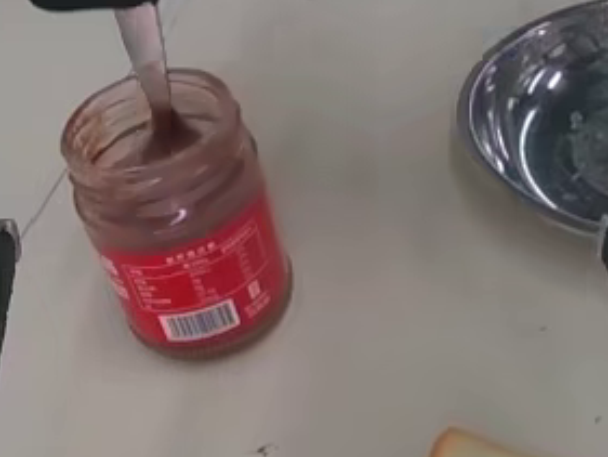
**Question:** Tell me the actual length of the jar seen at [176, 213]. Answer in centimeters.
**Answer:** 8.4cm

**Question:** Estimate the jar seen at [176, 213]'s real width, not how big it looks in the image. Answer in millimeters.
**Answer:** 52mm

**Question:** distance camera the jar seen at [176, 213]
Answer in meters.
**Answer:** 0.234m

